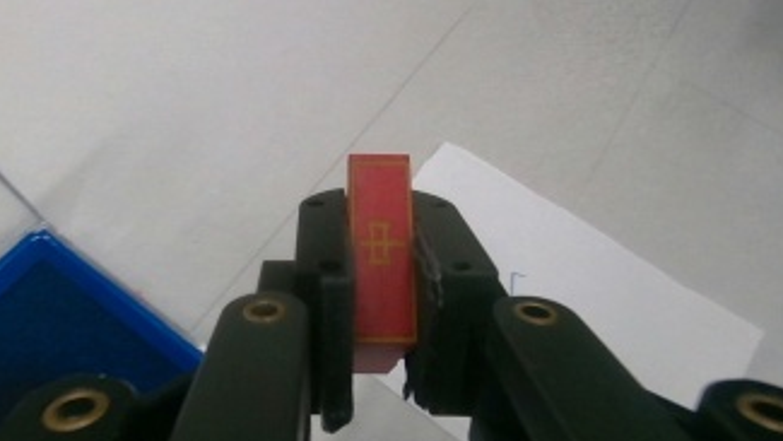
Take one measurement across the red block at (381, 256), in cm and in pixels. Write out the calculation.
True size ≈ 4.4 cm
Endpoints: (377, 154), (387, 370)
Size in pixels = sqrt((387 - 377)^2 + (370 - 154)^2) = 216 px
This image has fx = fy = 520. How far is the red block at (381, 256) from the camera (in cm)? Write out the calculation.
Distance from the camera = focal length * true size / size in pixels = 520 * 4.4 / 216 = 10.6 cm
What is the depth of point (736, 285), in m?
0.211
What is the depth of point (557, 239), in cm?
21.1
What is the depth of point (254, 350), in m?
0.071
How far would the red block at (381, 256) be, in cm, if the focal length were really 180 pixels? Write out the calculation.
Distance from the camera = focal length * true size / size in pixels = 180 * 4.4 / 216 = 3.7 cm
